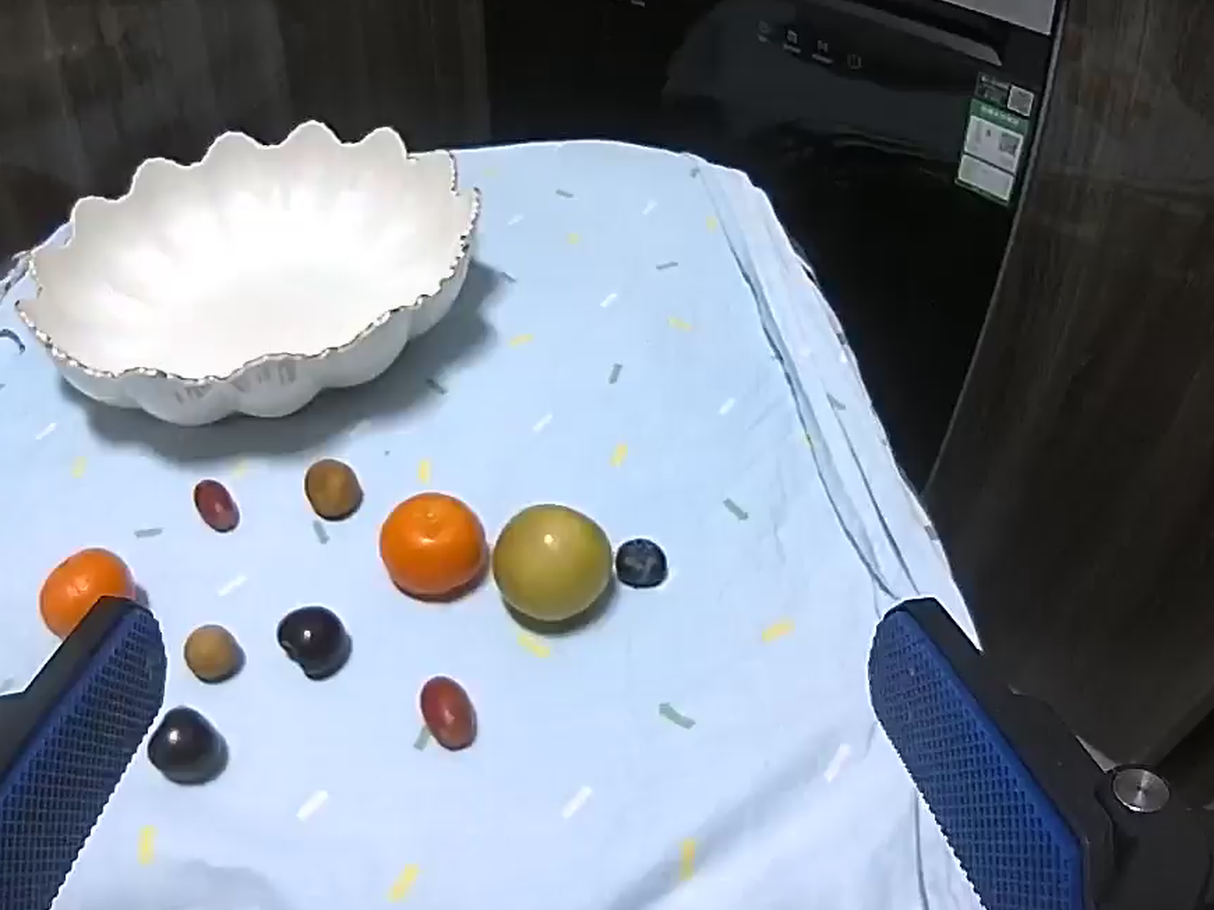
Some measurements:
If you stretched a string from the yellow-green fruit at 556,558 straight to the white scalloped bowl at 253,275, how long would it be? approximately 33.3 cm
need width of the yellow-green fruit at 556,558 approximately 4.7 cm
between the yellow-green fruit at 556,558 and the white scalloped bowl which is further from camera the white scalloped bowl
